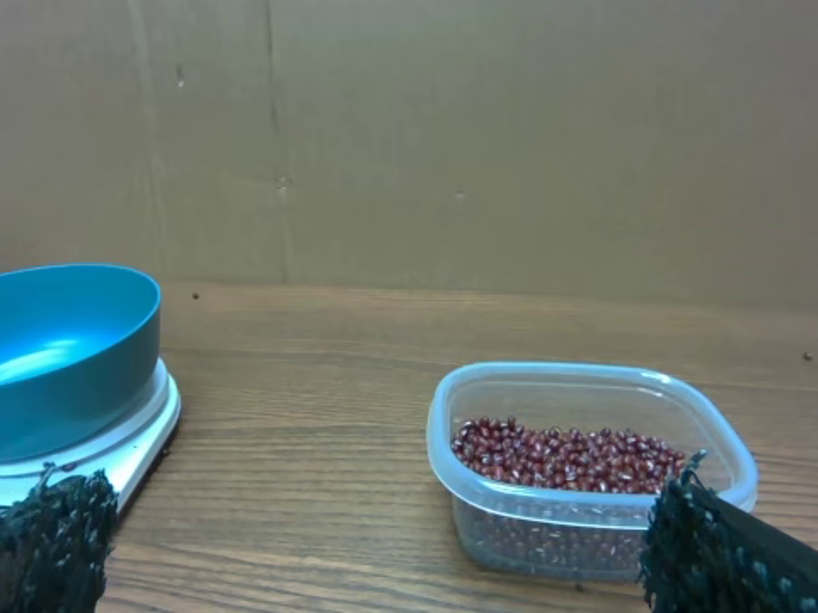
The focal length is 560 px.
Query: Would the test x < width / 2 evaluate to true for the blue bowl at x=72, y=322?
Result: yes
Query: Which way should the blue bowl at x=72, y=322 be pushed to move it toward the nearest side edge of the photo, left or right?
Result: left
